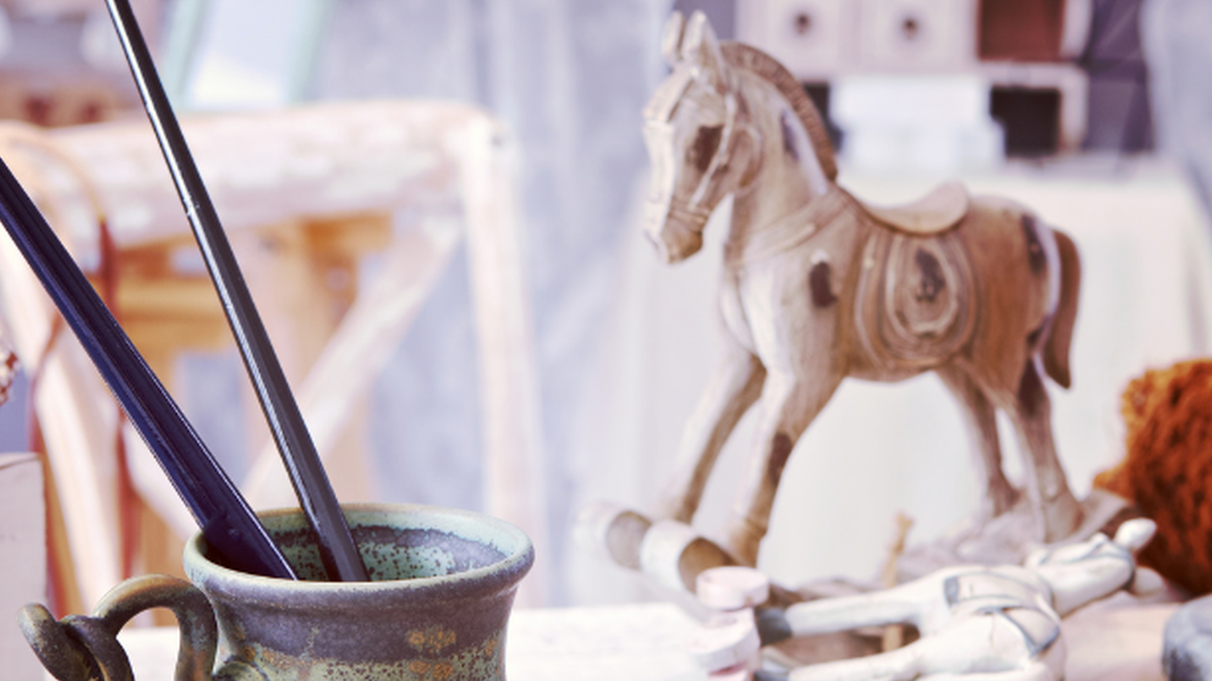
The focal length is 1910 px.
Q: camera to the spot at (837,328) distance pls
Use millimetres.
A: 595mm.
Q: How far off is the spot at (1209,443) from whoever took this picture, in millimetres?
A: 670mm.
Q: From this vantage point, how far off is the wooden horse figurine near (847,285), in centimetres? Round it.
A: 59cm.
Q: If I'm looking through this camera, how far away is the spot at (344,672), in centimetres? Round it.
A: 41cm.
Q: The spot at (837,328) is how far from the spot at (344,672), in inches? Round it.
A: 10in.
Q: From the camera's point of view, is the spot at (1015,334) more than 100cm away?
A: No.
